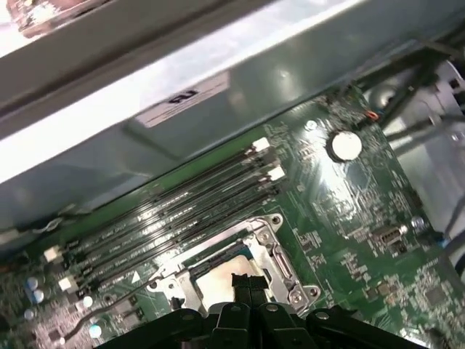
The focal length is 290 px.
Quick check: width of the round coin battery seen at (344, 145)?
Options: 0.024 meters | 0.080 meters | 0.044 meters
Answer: 0.024 meters
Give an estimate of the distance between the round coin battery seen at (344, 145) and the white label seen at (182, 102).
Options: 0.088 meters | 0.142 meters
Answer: 0.142 meters
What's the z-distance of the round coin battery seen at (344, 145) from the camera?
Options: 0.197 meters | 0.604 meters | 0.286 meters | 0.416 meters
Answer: 0.197 meters
